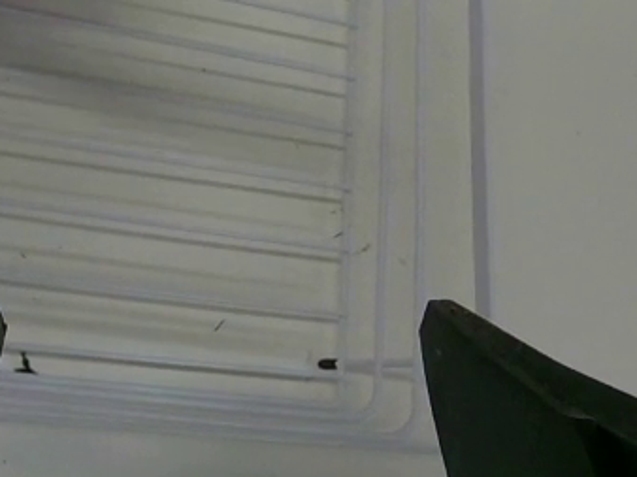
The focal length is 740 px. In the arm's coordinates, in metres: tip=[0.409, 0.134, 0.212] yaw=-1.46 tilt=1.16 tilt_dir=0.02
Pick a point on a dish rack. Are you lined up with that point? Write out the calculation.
Dish rack: at (151, 142)
Going straight down, the gripper lands at: (133, 379)
Gap right in the image: about 0.004 m
Gap up in the image: about 0.114 m
Image right, in the arm's axes = (cos(yaw), sin(yaw)) = (cos(-1.46), sin(-1.46)) = (0.111, -0.994)
Image up, in the arm's axes = (-sin(yaw), cos(yaw)) = (0.994, 0.111)
Move = gap right * image right + gap up * image up = 0.004 * (0.111, -0.994) + 0.114 * (0.994, 0.111) = (0.114, 0.009) m
Goal = tip + move = (0.409, 0.134) + (0.114, 0.009) = (0.523, 0.143) m
Length of the move = sqrt(0.114^2 + 0.009^2) = 0.114 m
Lined up (within 0.02 m)? 0.114 >= 0.02, so no
